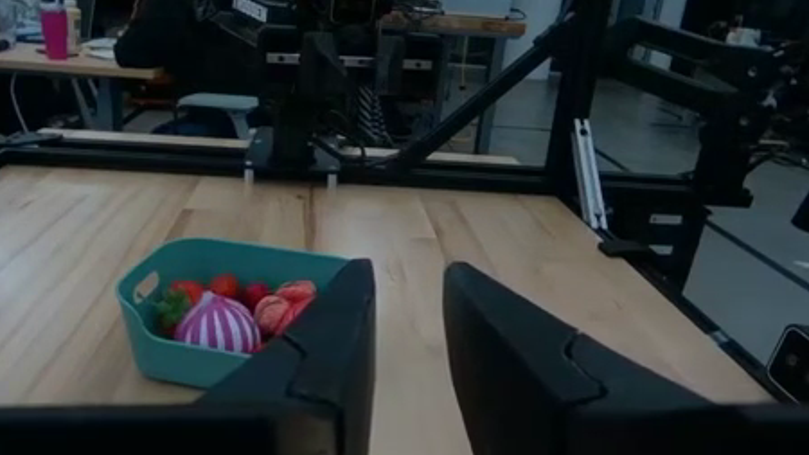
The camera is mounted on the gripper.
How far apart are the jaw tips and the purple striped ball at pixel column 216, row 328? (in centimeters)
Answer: Close to 28 centimeters.
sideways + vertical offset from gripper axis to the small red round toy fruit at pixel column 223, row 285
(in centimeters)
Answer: You'd move 11 centimeters to the left and 15 centimeters down.
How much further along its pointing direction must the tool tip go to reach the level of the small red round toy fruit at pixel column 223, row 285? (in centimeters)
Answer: About 28 centimeters.
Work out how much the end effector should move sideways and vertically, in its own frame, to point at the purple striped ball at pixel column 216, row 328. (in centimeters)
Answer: To line the gripper up with the purple striped ball at pixel column 216, row 328 in its own frame, it should move 10 centimeters to the left and 15 centimeters down.
